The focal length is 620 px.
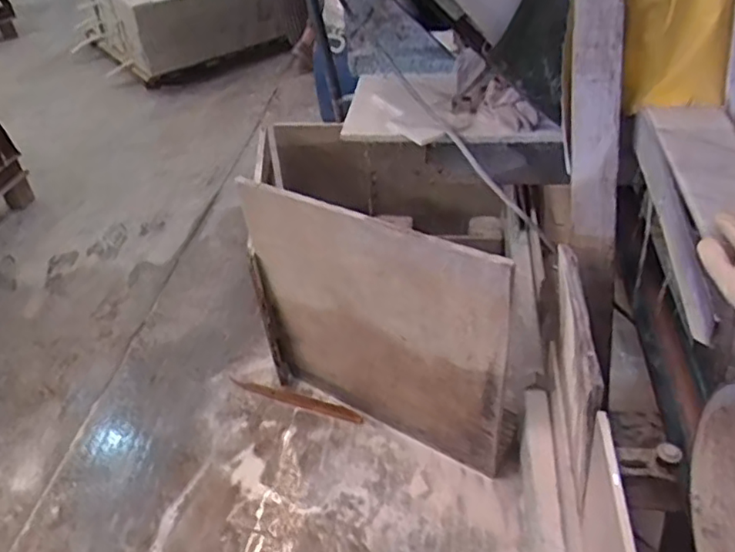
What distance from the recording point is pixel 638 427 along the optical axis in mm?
1371

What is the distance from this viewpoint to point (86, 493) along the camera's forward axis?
1.32m

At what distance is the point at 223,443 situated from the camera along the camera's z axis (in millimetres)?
1398

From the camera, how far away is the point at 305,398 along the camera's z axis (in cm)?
148.3

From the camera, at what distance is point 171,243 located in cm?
191.2

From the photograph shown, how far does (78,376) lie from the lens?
61.02 inches

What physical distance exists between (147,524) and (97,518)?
109mm

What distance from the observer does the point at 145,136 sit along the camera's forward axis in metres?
2.29

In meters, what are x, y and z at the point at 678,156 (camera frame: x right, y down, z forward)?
(0.390, -0.149, 0.779)

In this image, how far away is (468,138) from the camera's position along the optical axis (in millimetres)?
1018

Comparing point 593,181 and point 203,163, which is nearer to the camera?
point 593,181

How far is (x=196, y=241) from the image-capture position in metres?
1.93

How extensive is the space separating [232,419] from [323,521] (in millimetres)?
328

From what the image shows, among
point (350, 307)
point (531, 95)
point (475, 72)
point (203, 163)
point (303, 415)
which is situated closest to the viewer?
point (531, 95)

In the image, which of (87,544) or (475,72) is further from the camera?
(87,544)

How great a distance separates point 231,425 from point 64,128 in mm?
1343

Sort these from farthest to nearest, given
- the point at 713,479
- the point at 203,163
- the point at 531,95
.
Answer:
the point at 203,163 > the point at 531,95 > the point at 713,479

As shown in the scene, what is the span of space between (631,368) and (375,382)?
0.60 meters

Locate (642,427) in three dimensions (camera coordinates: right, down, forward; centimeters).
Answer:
(60.1, 33.1, 135.9)

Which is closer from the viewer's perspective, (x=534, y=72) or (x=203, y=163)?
(x=534, y=72)

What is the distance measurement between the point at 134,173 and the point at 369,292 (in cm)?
135.9

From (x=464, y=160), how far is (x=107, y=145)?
161.1 cm

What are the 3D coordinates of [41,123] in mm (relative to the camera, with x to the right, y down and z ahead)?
(-1118, -522, 2130)
